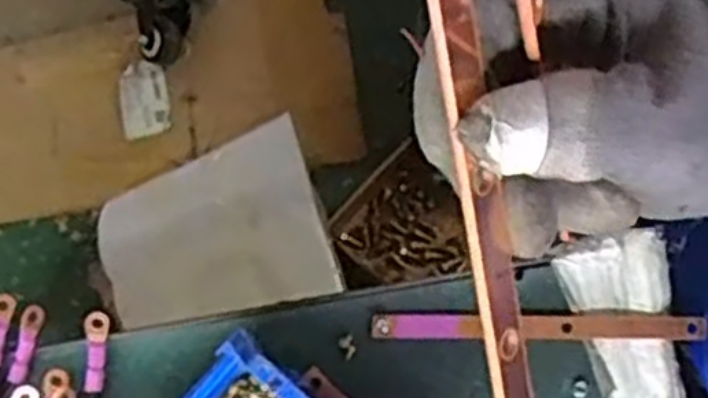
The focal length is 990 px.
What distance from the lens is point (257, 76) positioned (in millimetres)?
1444

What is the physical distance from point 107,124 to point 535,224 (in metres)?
1.239

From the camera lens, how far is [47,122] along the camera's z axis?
142.5 cm

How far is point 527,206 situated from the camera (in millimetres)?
237

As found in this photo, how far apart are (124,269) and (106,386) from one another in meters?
0.712

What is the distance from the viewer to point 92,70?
1446 mm

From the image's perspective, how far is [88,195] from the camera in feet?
4.592

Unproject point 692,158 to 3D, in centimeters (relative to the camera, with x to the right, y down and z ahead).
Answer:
(8.2, -1.0, 23.3)

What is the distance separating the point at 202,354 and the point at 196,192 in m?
0.684

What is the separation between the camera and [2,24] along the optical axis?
1.436 metres

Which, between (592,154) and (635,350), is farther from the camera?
(635,350)

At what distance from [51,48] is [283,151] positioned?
41.0 centimetres

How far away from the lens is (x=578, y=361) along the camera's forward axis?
1.788ft

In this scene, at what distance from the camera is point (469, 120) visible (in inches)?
8.66

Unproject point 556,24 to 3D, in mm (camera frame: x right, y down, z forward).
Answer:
(49, -42, 236)

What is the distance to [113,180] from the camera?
1395mm

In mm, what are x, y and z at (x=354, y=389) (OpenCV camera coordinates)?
(1, 106, 556)

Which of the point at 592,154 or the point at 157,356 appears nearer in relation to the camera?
the point at 592,154

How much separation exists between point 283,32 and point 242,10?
64mm

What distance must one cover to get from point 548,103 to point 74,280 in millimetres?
1258
